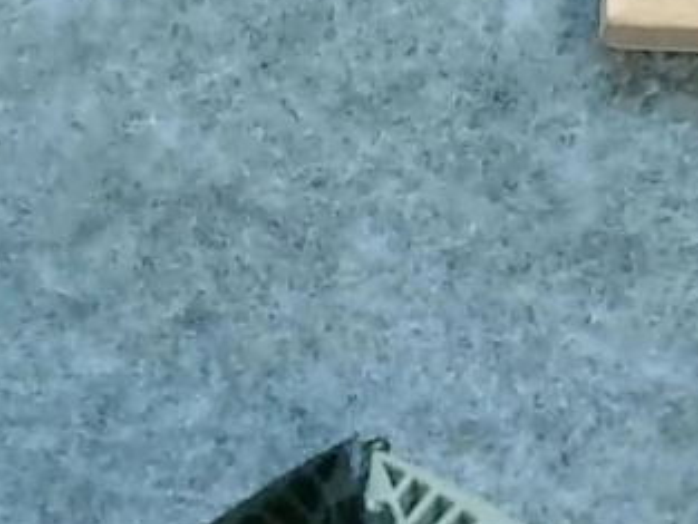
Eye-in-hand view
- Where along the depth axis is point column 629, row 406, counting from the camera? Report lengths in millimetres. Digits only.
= 131
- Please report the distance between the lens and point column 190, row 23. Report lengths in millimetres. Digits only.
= 146
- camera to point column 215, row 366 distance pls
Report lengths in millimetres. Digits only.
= 140
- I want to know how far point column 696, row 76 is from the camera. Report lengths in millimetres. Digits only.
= 135
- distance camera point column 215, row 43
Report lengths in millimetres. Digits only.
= 145
